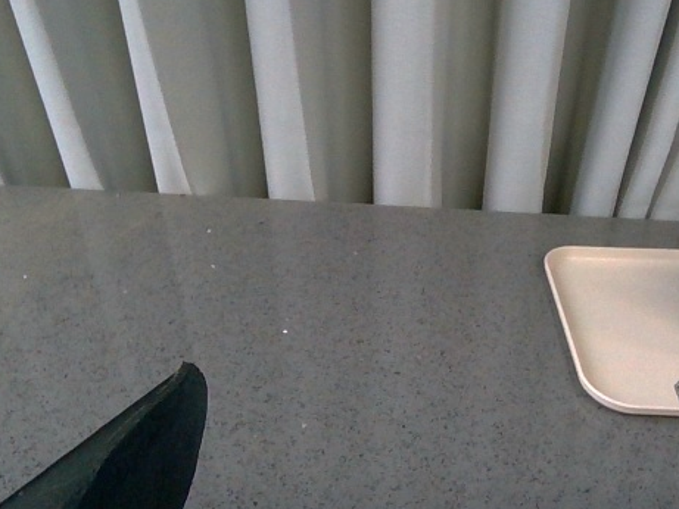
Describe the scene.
A grey speckled surface stretches out in front of a pale, pleated curtain. A light pink or beige tray with rounded corners is partly in view at the right edge. A dark, pointed shape, likely part of the gripper, reaches in from the lower left.

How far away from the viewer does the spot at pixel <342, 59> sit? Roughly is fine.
0.65 metres

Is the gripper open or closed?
It can't be told for sure, because only one dark finger-like part seems to be in view.

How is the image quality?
The picture is reasonably clear but somewhat grainy, with soft, muted lighting.

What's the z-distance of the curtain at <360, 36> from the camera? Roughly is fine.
0.64 metres

